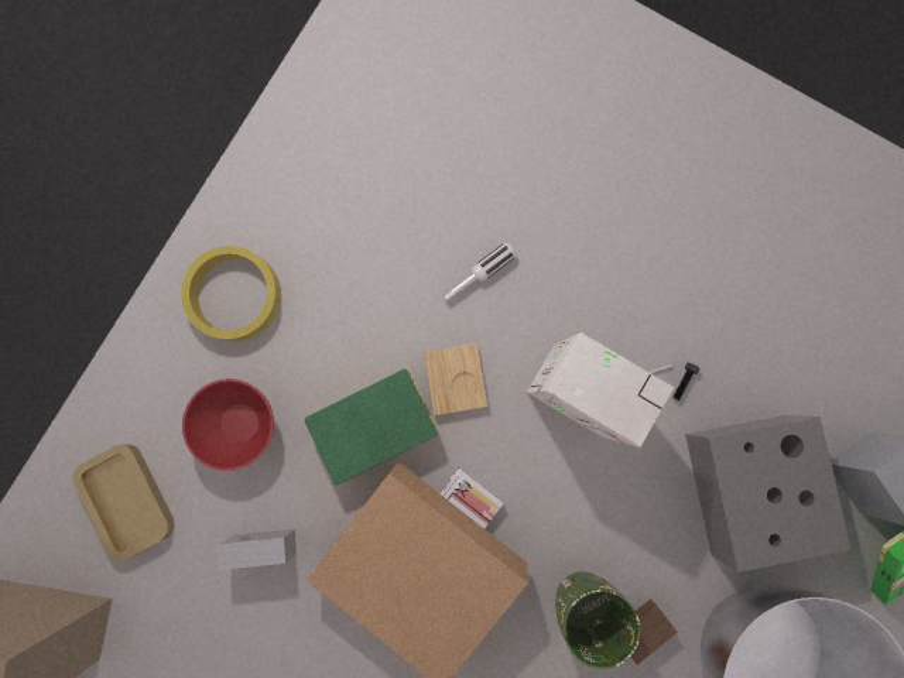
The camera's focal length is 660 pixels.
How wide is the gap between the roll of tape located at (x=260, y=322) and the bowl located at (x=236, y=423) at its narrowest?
1.6 in
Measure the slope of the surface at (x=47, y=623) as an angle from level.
90°
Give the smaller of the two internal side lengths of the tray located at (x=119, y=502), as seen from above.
1.8 in
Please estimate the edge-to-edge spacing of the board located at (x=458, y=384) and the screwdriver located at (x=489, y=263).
1.8 in
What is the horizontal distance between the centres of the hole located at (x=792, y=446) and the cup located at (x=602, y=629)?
9.2 in
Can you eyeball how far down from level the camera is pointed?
85°
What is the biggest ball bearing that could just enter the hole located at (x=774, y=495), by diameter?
0.6 in
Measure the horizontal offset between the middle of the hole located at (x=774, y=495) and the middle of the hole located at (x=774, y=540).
1.5 in
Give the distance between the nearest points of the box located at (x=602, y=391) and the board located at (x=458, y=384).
1.6 in
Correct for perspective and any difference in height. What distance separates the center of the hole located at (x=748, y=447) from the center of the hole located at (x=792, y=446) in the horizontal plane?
1.5 in
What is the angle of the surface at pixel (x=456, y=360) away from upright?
90°
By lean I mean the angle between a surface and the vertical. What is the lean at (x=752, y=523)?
90°
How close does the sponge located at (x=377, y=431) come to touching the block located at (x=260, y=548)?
2.6 in
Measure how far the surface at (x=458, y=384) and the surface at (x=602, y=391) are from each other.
6.7 in
